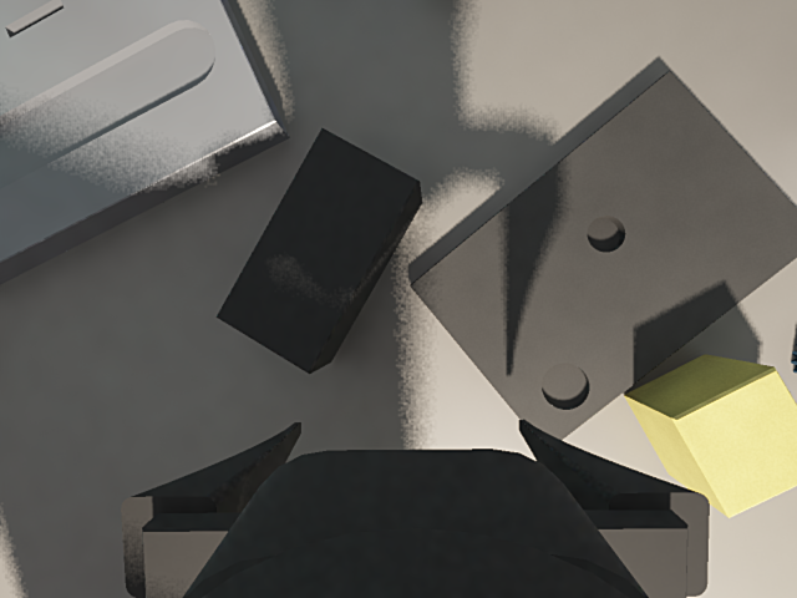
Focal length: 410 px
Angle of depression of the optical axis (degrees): 85 degrees
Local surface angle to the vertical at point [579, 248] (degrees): 90 degrees
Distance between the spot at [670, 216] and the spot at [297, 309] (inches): 6 in
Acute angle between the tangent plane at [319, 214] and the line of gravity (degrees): 90 degrees
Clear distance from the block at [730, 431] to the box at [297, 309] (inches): 5 in
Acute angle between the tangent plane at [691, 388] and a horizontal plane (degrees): 90 degrees
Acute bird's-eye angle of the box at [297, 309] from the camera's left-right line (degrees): 60 degrees
